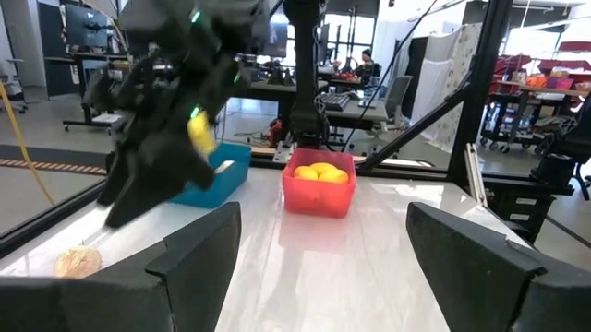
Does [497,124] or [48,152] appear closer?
[48,152]

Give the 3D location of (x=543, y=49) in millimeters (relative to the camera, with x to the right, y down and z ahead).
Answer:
(3502, -1710, 4229)

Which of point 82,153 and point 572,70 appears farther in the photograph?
point 572,70

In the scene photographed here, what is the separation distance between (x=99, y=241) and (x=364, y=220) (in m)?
0.397

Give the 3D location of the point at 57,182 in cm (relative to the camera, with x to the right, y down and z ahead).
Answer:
(-184.3, 10.1, 227.3)

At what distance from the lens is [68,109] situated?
14.550 ft

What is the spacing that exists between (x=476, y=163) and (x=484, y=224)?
0.197 metres

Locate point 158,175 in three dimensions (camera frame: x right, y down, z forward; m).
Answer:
(-0.122, 0.006, 0.261)

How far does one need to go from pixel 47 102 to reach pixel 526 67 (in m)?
7.133

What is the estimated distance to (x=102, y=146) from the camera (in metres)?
3.128

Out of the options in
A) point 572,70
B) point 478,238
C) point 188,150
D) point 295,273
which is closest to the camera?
point 478,238

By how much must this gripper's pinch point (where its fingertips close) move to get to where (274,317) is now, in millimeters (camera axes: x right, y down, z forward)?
(-34, 133, 194)

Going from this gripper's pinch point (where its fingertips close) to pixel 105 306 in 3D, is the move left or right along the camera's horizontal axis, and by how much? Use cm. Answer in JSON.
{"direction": "left", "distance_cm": 3.8}

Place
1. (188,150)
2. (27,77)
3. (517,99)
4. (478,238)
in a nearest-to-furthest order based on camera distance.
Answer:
1. (478,238)
2. (188,150)
3. (517,99)
4. (27,77)

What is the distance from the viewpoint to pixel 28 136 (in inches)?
126.67

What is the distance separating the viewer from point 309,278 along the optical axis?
1.195ft

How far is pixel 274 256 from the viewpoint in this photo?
15.77 inches

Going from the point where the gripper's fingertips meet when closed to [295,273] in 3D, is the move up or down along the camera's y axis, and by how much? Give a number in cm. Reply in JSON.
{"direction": "down", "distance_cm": 11.1}

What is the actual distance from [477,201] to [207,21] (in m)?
0.613

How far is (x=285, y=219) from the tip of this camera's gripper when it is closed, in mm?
394

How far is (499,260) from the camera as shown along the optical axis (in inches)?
2.57

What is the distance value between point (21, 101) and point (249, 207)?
18.825 feet

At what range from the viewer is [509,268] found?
6.2 cm

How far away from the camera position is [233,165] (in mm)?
546

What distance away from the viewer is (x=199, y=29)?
0.842ft

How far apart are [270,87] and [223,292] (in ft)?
4.008
